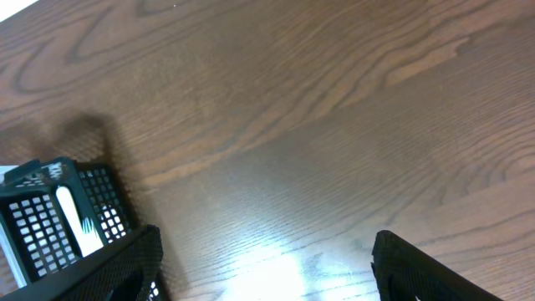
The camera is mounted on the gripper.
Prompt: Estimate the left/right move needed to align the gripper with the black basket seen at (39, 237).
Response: Roughly 32.7 cm left.

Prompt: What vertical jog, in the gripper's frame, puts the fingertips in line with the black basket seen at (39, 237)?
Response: Go 20.6 cm down.

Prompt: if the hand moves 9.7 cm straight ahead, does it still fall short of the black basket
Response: Yes.

